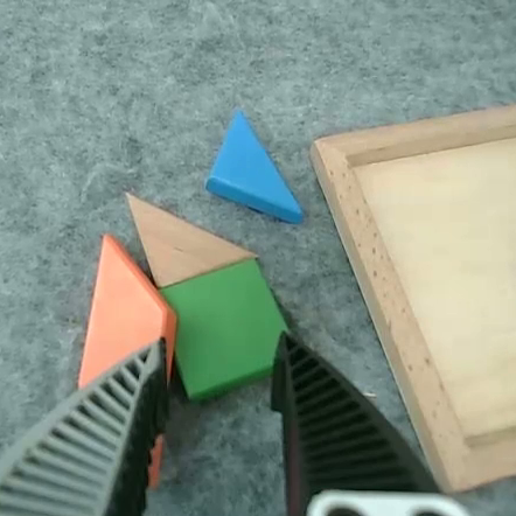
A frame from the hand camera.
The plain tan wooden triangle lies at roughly 6 inches from the camera.
